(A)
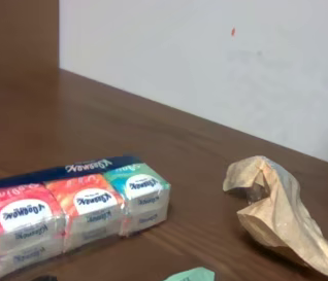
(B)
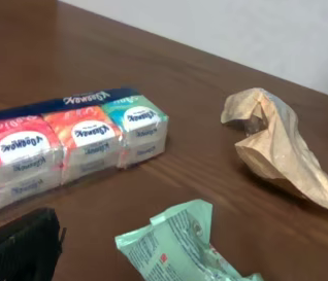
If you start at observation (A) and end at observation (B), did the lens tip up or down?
down
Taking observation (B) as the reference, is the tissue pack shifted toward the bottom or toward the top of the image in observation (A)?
toward the bottom
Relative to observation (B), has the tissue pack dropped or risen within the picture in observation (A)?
dropped
